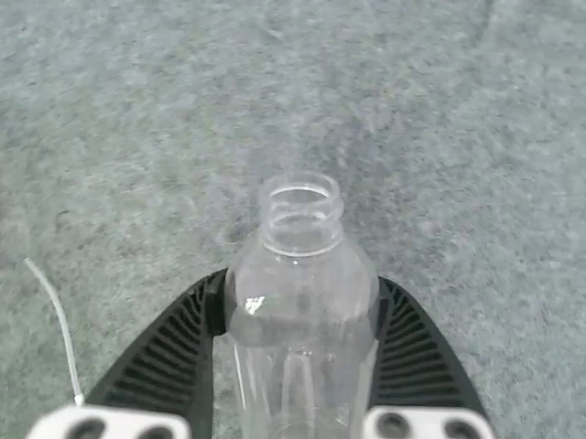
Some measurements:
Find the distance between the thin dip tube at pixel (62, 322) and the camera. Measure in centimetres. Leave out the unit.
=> 24.3
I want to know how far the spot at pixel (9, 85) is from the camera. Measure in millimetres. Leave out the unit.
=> 305
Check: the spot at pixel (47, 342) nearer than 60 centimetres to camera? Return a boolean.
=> True
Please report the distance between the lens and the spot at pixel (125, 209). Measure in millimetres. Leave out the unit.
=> 273
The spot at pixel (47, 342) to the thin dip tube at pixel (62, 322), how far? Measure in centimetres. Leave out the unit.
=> 1.8
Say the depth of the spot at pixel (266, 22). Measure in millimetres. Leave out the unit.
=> 320
